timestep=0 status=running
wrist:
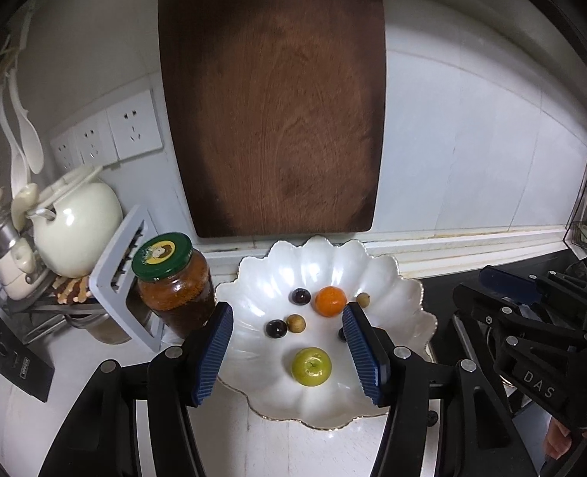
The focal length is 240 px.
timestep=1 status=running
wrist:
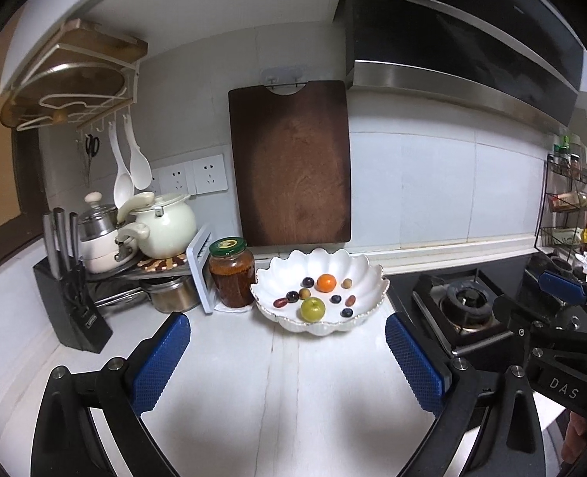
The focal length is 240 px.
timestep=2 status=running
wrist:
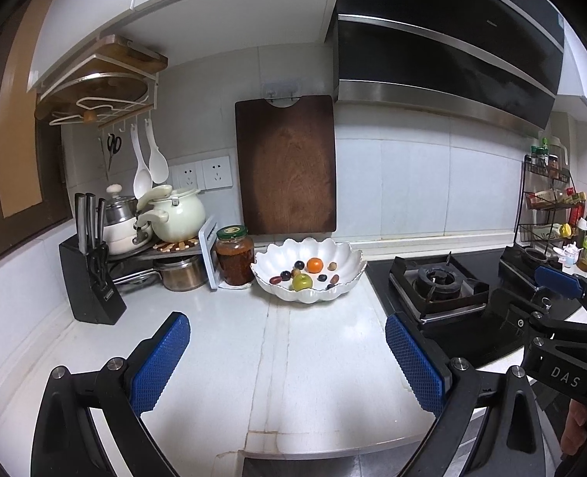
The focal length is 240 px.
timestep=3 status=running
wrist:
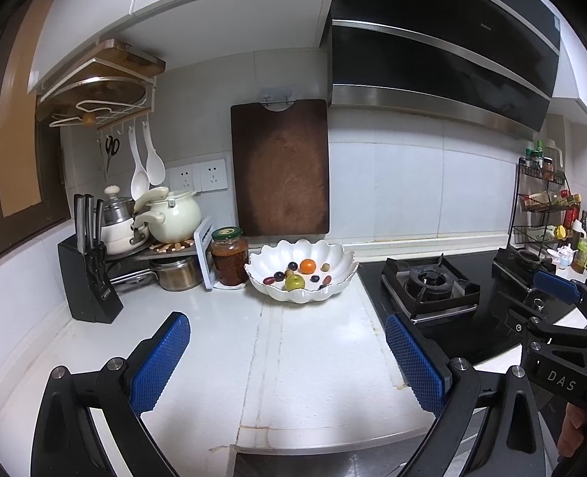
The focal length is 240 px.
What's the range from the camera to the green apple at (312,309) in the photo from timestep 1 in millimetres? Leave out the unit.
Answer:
427
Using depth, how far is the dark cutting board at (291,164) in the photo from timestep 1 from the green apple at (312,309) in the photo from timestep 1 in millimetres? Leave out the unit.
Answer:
311
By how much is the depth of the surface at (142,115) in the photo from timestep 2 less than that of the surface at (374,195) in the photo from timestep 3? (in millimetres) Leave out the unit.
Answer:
196
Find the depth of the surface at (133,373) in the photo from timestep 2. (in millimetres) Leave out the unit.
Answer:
60
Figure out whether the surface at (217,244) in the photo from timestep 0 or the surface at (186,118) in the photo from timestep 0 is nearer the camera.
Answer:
surface at (186,118) in the photo from timestep 0
